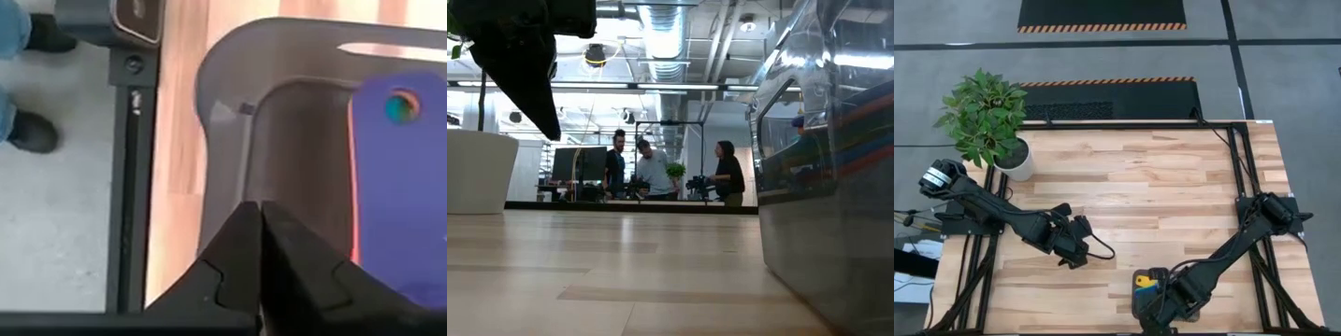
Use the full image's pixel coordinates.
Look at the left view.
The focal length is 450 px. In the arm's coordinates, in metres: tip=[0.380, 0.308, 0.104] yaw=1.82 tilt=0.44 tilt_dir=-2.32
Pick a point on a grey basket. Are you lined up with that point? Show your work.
Grey basket: pixel (236, 68)
Spot straight below the gripper: (290, 187)
Offset right in the image ~ -0.012 m
Offset up in the image ~ 0.044 m
Image right, in the arm's axes = (cos(yaw), sin(yaw)) = (cos(1.82), sin(1.82)) = (-0.247, 0.969)
Image up, in the arm's axes = (-sin(yaw), cos(yaw)) = (-0.969, -0.247)
Move = offset right * image right + offset up * image up = -0.012 * (-0.247, 0.969) + 0.044 * (-0.969, -0.247) = (-0.040, -0.022) m
Target = tip + move = (0.380, 0.308) + (-0.040, -0.022) = (0.340, 0.286) m
Distance to move = sqrt((-0.040)**2 + (-0.022)**2) = 0.046 m
Lined up (within 0.02 m)? 0.046 >= 0.02, so no
